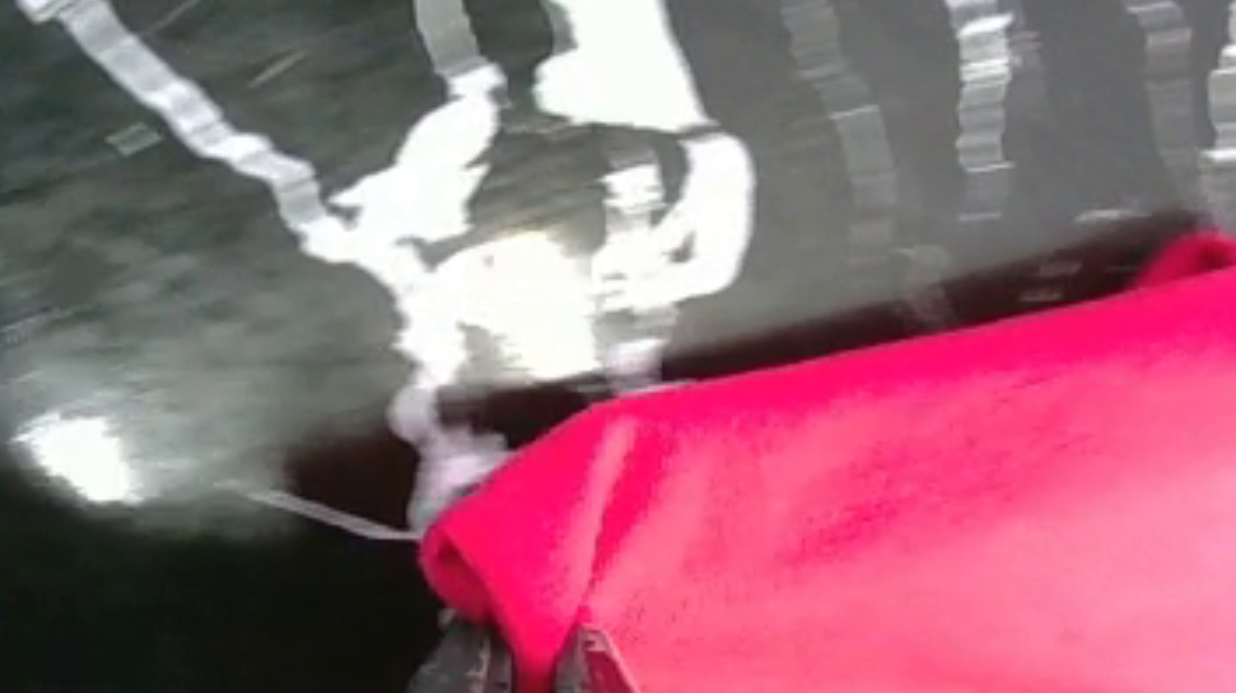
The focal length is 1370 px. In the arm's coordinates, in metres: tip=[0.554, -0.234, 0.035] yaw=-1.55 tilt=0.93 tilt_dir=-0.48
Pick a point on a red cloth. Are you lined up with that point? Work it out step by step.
Red cloth: at (1153, 593)
Going straight down, the gripper lands at: (537, 658)
Gap right in the picture: about 0.112 m
Gap up in the picture: about -0.001 m
Picture right, in the arm's axes = (cos(yaw), sin(yaw)) = (cos(-1.55), sin(-1.55)) = (0.021, -1.000)
Picture up, in the arm's axes = (-sin(yaw), cos(yaw)) = (1.000, 0.021)
Move = gap right * picture right + gap up * picture up = 0.112 * (0.021, -1.000) + (-0.001) * (1.000, 0.021) = (0.001, -0.112) m
Goal = tip + move = (0.554, -0.234) + (0.001, -0.112) = (0.555, -0.346) m
Length of the move = sqrt(0.001^2 + (-0.112)^2) = 0.112 m
Lined up (within 0.02 m)? 0.112 >= 0.02, so no
